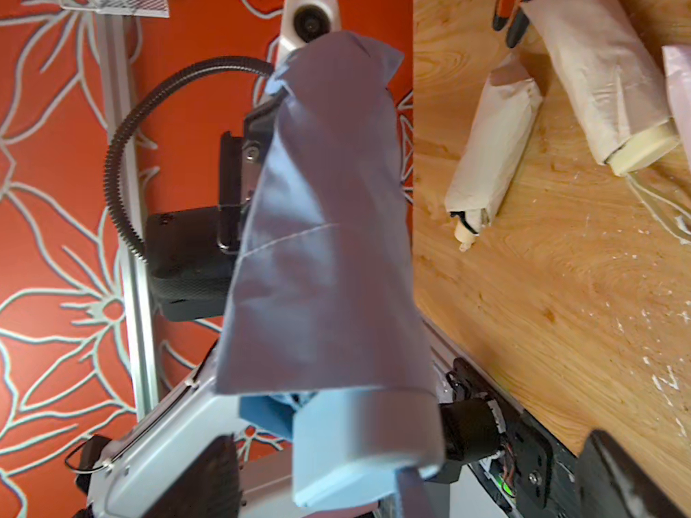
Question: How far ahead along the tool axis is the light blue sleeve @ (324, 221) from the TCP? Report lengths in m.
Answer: 0.060 meters

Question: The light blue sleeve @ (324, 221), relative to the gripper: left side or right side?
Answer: Left

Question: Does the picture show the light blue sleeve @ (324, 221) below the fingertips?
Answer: No

